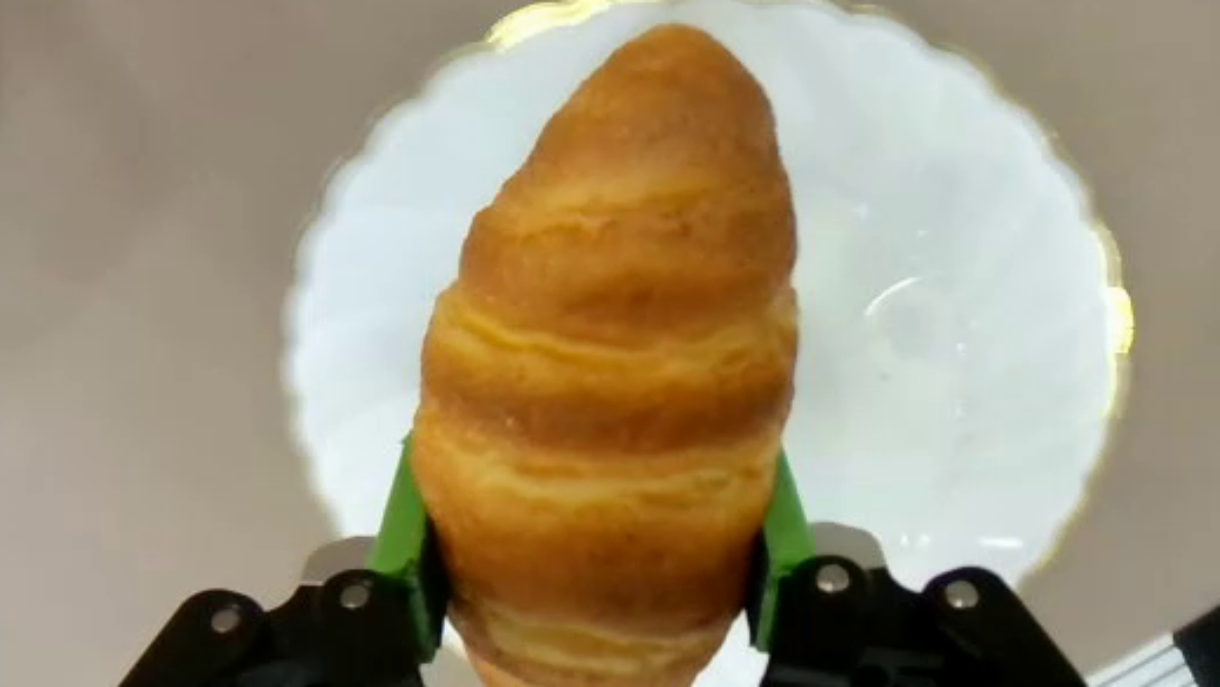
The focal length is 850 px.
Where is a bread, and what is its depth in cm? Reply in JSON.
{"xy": [610, 347], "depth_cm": 10.6}
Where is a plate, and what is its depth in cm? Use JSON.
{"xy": [953, 323], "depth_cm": 18.9}
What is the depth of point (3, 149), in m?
0.225
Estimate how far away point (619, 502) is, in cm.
10.5
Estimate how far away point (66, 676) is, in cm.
33.9
